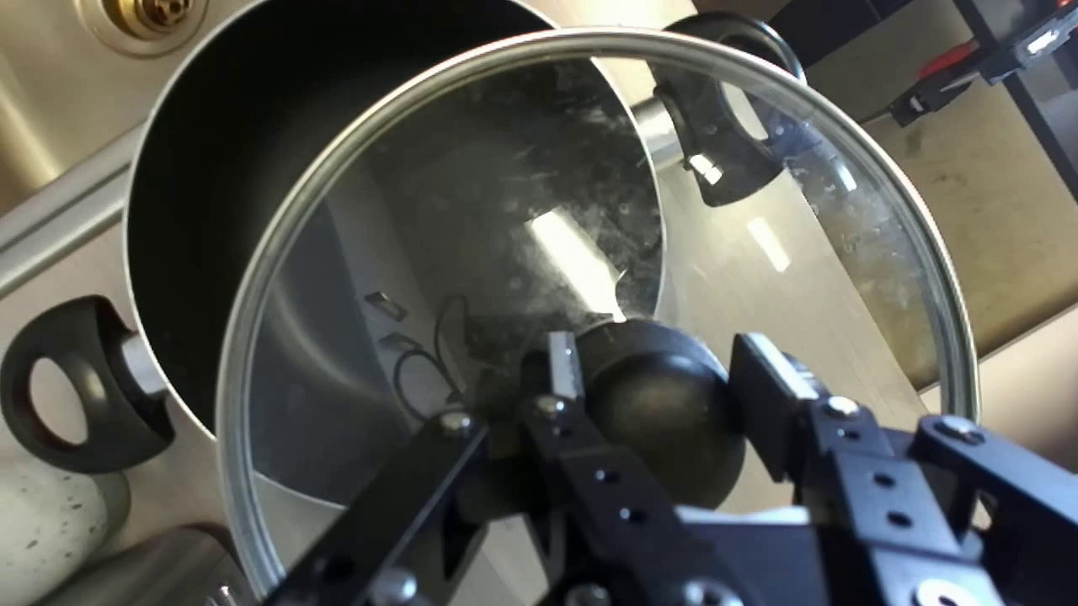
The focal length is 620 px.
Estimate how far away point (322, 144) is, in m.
0.375
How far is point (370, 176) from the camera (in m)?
0.214
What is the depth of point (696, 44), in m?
0.217
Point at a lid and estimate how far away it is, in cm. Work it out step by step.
Location: (548, 194)
Opposite edges: (223, 355), (911, 186)
Apparent span = sqrt((911 - 223)^2 + (355 - 186)^2) = 708 px
Real span: about 24.2 cm
Depth = focal length * real span / apparent span = 620 * 24.2 / 708 = 21.2 cm
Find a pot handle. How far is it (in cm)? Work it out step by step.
Location: (77, 335)
Opposite edges: (38, 315), (115, 471)
Apparent span = sqrt((115 - 38)^2 + (471 - 315)^2) = 174 px
Real span: about 8.2 cm
Depth = focal length * real span / apparent span = 620 * 8.2 / 174 = 29.2 cm
